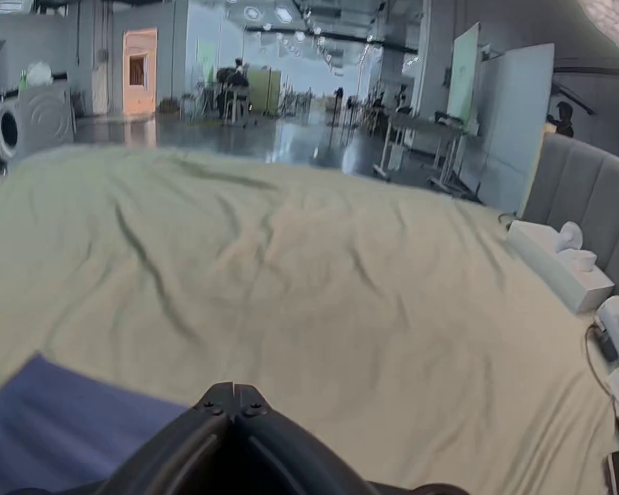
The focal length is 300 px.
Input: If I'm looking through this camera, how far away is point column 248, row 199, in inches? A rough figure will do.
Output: 25 in
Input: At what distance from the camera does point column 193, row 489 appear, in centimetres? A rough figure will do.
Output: 6 cm
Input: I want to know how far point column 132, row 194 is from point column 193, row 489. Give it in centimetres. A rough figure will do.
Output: 64 cm
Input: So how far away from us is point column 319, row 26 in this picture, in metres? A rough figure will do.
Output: 6.18 m
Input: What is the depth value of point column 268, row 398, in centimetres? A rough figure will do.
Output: 23 cm
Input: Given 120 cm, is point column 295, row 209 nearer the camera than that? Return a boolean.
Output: True
